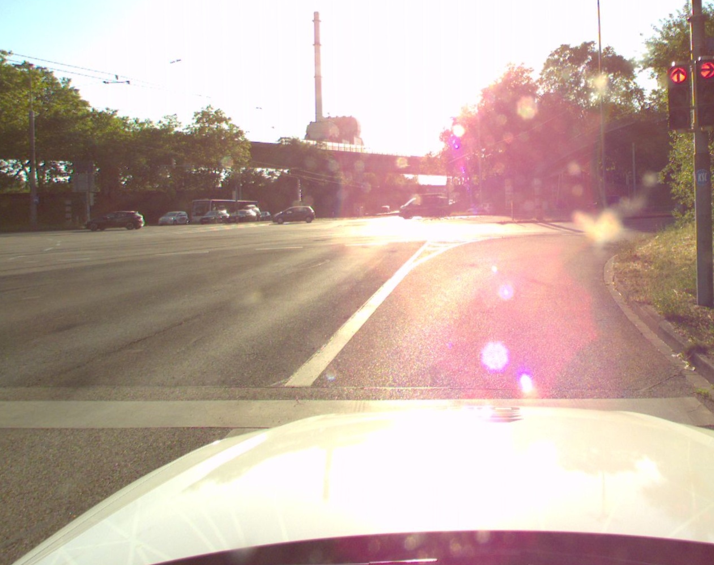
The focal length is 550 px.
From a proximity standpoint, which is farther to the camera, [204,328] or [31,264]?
[31,264]

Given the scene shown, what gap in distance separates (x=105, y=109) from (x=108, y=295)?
66.7 metres

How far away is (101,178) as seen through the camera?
67390 millimetres

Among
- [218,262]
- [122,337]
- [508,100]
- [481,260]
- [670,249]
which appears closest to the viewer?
[122,337]

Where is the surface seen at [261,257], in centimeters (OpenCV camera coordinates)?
(-251, -77, 1646)

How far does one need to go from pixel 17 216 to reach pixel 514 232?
229 feet

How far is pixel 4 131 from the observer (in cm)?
6075

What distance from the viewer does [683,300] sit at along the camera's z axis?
20.0 ft

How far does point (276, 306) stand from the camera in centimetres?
879

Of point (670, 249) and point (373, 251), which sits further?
point (373, 251)

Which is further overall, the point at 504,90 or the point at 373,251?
the point at 504,90

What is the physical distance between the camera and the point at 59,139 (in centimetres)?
6227

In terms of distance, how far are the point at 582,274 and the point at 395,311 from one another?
4787 mm

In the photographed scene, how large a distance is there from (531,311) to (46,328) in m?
6.17

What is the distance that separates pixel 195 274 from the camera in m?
13.1

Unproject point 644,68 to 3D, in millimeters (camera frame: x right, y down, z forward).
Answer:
(5680, -4113, 9548)

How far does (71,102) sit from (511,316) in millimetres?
68989

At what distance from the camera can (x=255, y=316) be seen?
26.5 feet

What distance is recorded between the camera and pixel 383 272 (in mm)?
12009

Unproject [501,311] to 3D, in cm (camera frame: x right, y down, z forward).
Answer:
(201, 39, 741)

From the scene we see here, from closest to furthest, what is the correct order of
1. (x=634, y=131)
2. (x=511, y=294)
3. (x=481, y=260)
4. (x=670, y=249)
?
(x=511, y=294) < (x=670, y=249) < (x=481, y=260) < (x=634, y=131)

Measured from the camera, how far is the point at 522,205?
69992mm

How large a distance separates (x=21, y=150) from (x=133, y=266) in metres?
54.5
